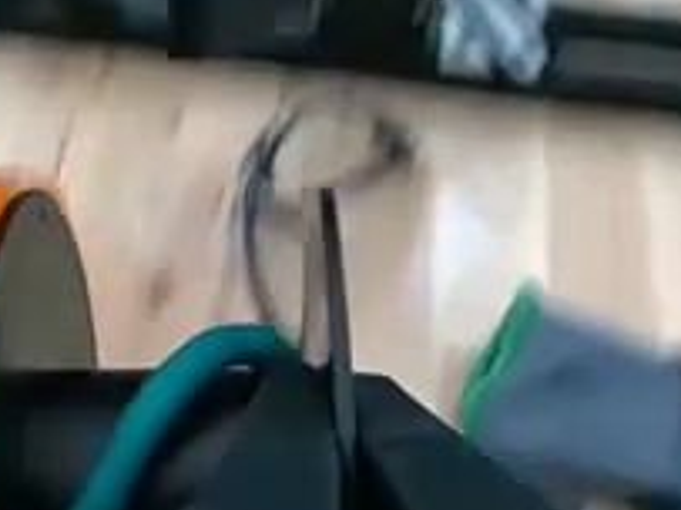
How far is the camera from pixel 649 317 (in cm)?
47.3

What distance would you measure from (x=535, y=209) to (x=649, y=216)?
0.05 m

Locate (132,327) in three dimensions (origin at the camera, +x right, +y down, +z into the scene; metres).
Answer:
(-0.087, 0.030, 0.441)

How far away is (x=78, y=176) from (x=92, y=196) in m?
0.02

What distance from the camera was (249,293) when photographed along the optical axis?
0.46m

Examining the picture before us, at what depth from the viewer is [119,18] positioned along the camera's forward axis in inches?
21.96

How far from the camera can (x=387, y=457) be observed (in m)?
0.09

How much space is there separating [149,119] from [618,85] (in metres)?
0.24

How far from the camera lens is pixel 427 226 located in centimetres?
49.8

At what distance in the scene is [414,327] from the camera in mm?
456

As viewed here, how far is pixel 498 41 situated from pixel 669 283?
150mm

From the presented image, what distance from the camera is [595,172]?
53.4 centimetres

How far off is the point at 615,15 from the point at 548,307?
221mm

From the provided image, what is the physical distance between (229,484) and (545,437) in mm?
335

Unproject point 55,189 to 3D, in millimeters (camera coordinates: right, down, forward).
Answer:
(-132, -30, 490)

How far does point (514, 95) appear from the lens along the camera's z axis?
567mm

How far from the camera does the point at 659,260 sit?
1.630 feet

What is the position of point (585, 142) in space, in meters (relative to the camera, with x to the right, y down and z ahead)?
(0.118, -0.055, 0.547)
